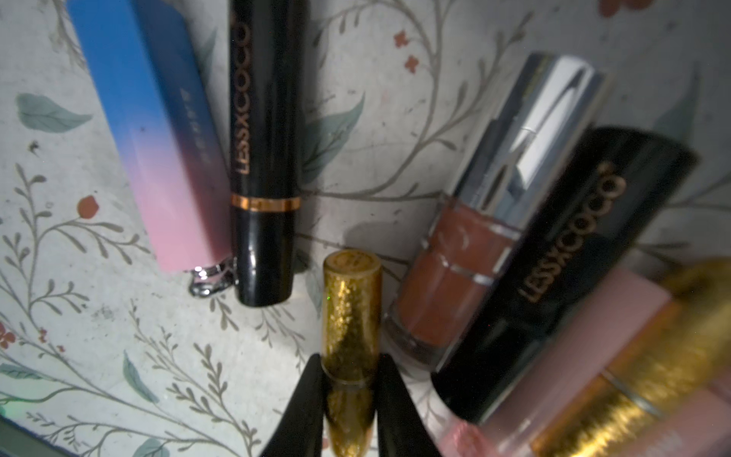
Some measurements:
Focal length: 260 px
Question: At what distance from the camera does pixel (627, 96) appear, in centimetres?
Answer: 6.6 cm.

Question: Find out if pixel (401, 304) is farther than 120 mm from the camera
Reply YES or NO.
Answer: NO.

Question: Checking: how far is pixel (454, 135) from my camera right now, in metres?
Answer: 0.074 m.

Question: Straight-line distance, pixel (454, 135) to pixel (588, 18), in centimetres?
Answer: 3.9 cm.

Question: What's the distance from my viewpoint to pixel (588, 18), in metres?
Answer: 0.063 m.

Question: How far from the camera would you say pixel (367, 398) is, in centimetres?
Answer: 8.1 cm.

